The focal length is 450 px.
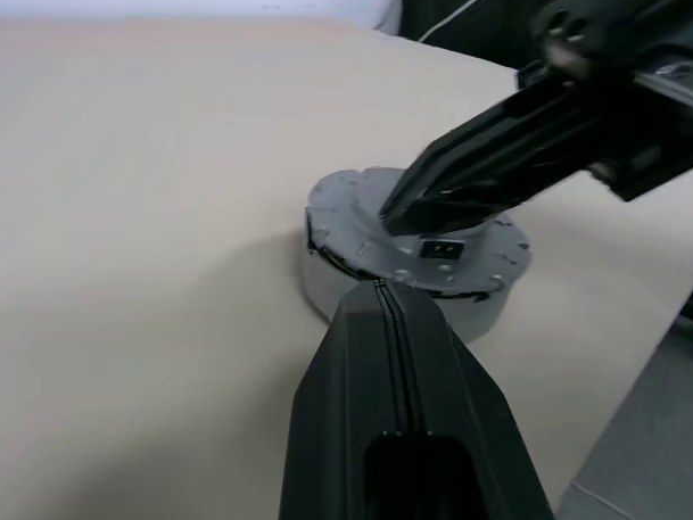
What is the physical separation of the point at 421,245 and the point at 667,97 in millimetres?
82

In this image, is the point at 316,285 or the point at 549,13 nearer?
the point at 549,13

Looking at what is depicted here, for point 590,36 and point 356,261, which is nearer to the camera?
point 590,36

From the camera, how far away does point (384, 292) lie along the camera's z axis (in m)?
0.09

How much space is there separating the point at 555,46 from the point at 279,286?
0.419 feet

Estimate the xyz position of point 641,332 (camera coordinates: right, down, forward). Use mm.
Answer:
(126, 31, 191)

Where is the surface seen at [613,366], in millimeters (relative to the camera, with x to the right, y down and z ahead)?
(103, 42, 173)

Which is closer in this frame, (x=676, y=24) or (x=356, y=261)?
(x=676, y=24)

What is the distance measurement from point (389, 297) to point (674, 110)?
0.331 ft

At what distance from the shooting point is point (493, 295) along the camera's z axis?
0.16m

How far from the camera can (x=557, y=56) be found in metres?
0.13

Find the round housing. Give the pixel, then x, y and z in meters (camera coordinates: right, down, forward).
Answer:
[321,289], at (-0.010, 0.012, 0.173)

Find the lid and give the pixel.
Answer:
(371, 231)

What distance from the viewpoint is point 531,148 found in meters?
0.14

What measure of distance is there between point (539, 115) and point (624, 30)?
1.13 inches

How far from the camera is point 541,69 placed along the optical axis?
0.463ft

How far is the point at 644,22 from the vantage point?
112mm

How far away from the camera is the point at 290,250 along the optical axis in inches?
8.07

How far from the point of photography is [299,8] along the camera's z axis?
2.932 ft
